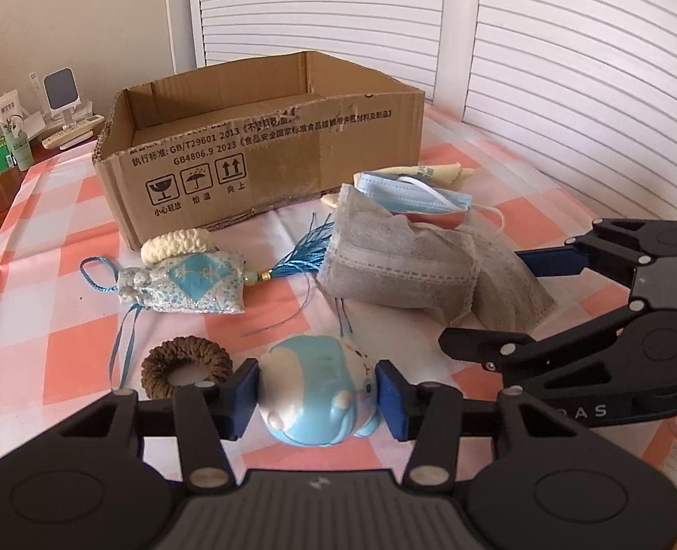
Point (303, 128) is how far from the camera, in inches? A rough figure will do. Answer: It's about 10 in away.
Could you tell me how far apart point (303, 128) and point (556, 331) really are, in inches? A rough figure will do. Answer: Around 8 in.
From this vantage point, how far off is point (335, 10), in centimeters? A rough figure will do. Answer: I'd say 55 cm.
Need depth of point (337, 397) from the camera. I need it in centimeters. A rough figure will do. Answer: It's roughly 12 cm from the lens.
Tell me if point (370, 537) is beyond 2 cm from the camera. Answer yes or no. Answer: yes
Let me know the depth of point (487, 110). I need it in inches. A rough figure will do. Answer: 18 in or so.
